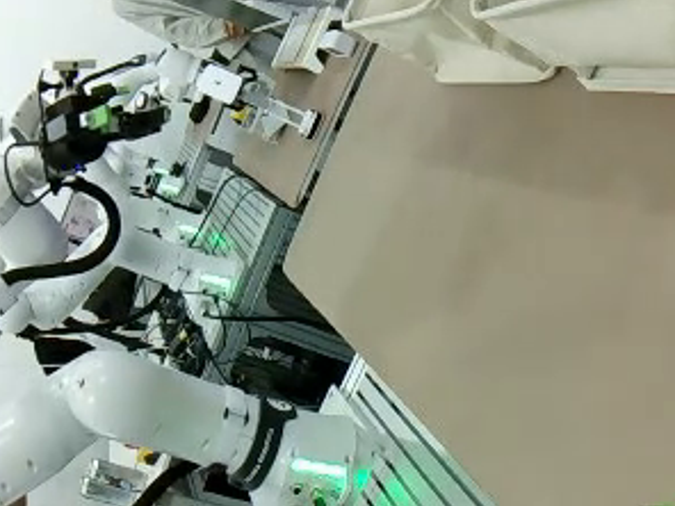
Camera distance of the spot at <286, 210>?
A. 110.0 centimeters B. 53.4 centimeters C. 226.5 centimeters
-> C.
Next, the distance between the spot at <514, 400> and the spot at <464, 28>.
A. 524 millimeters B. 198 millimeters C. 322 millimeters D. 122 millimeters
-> C.
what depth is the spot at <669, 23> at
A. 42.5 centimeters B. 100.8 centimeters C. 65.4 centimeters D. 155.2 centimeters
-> A.
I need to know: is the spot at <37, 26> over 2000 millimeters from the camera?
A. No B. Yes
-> B.
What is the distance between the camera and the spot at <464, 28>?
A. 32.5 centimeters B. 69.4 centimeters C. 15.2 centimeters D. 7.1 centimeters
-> B.
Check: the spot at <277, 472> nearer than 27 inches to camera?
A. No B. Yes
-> A.
